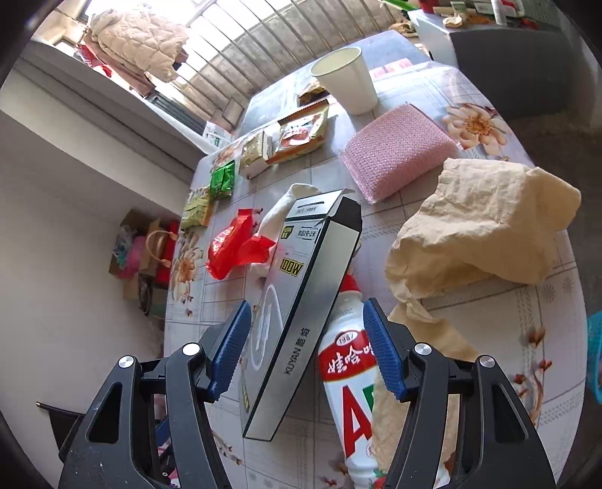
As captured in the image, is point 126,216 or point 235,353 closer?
point 235,353

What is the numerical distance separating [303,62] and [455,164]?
6.820 ft

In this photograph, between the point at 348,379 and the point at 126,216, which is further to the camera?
the point at 126,216

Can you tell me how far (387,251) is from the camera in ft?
0.598

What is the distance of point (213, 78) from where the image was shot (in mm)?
1570

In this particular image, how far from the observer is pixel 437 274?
13.9 cm

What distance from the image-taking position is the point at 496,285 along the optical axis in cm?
12.1

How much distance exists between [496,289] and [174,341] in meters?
0.420

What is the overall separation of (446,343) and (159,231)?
3.922 ft

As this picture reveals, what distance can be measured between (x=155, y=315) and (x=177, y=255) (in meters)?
0.995

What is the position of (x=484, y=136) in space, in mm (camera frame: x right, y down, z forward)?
(176, -109, 156)

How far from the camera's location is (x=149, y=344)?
1.182 meters

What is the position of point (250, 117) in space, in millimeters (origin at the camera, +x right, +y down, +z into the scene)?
(-160, -377, 579)

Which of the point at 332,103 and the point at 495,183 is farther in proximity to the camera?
the point at 332,103

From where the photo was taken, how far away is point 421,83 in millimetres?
224

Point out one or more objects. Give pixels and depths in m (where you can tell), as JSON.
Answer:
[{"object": "bottle", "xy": [349, 361], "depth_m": 0.115}, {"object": "box", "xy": [309, 301], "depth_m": 0.132}, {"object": "pink sponge", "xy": [398, 150], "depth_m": 0.173}, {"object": "red wrapper", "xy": [233, 245]}]

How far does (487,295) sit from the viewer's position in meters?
0.123

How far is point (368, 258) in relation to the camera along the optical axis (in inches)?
7.46
